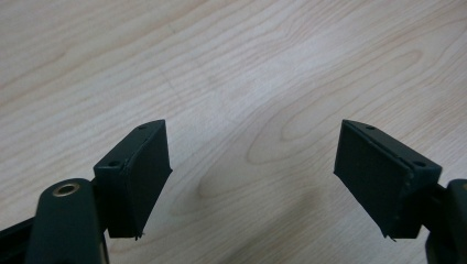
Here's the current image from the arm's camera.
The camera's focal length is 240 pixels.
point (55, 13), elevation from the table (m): 0.000
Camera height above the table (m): 0.120
